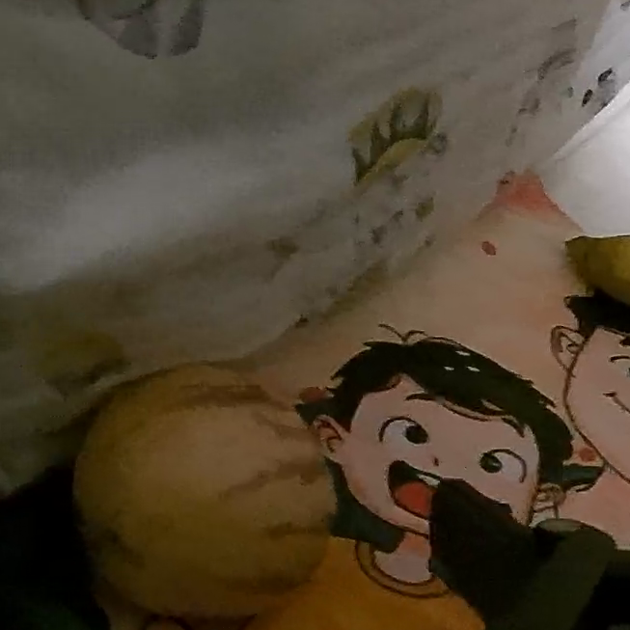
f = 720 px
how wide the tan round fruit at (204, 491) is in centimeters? Approximately 4.7 centimeters.
